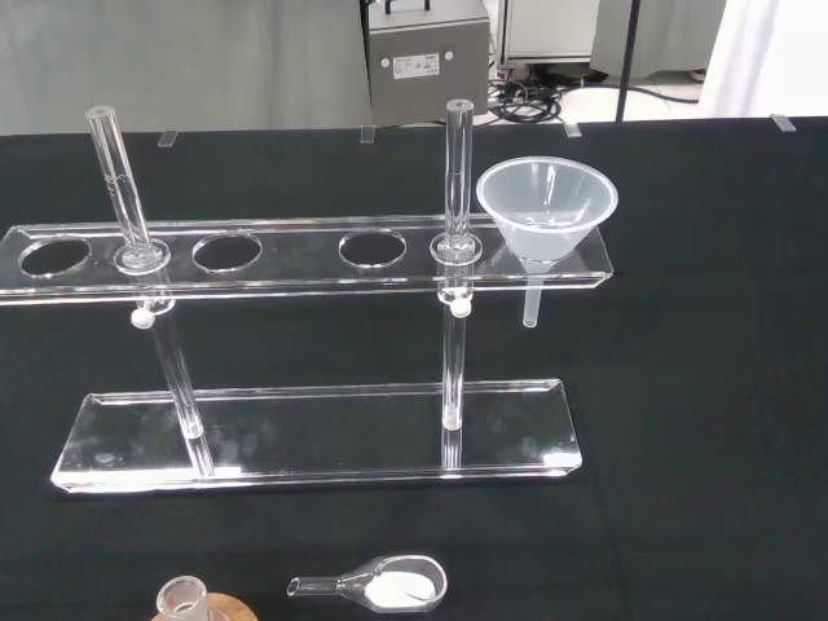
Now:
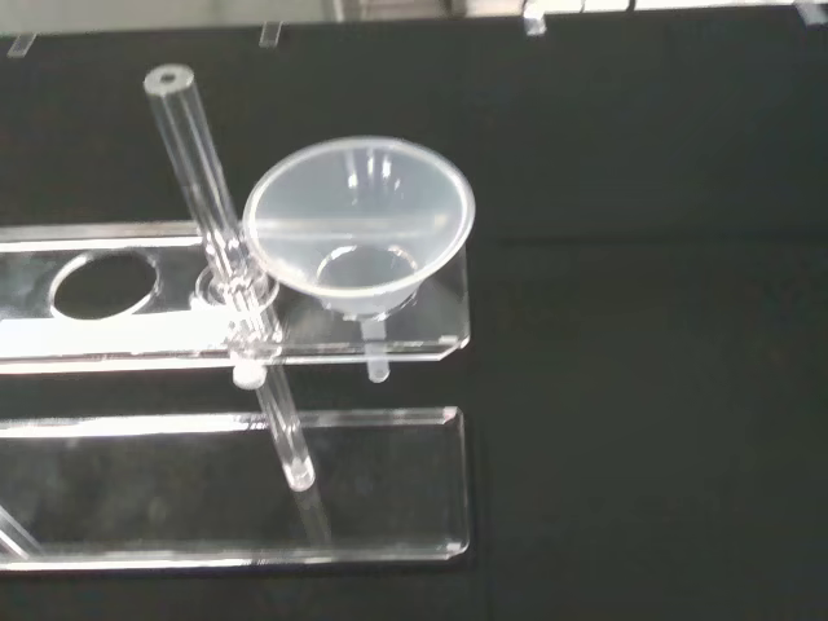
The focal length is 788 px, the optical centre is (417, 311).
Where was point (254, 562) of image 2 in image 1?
[425, 475]
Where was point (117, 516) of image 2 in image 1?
[318, 447]
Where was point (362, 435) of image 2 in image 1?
[490, 397]
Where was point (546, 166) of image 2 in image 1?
hidden
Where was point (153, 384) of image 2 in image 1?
[325, 366]
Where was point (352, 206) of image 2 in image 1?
[528, 200]
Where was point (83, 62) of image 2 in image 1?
[223, 152]
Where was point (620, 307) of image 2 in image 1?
[667, 317]
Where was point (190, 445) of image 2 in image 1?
[363, 403]
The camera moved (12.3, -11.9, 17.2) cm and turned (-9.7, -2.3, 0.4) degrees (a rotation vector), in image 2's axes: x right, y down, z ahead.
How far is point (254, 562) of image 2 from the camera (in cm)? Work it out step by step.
Same point in image 1: (425, 475)
Lens distortion: small
Without the rotation = (425, 475) rotated by (9.7, 2.3, -0.4) degrees = (457, 339)
Disparity in y = 339 − 562 = -223 px
Pixels from centre = 339 − 311 = 28 px
Depth = (focal length × move down − pixels from centre × move ahead) ÷ disparity = (788 × (-11.9) − 28 × 17.2) ÷ (-223) = (-9377.2 − 481.6) ÷ (-223) = -9858.8 ÷ (-223) = 44.2 cm
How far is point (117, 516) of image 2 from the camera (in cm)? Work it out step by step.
Same point in image 1: (318, 447)
Lens distortion: small
Without the rotation = (318, 447) rotated by (9.7, 2.3, -0.4) degrees = (352, 313)
Disparity in x = 352 − 117 = 235 px
Pixels from centre = 352 − 417 = -65 px
Depth = (focal length × move right − pixels from centre × move ahead) ÷ disparity = (788 × 12.3 − (-65) × 17.2) ÷ 235 = (9692.4 − (-1118)) ÷ 235 = 10810.4 ÷ 235 = 46.0 cm
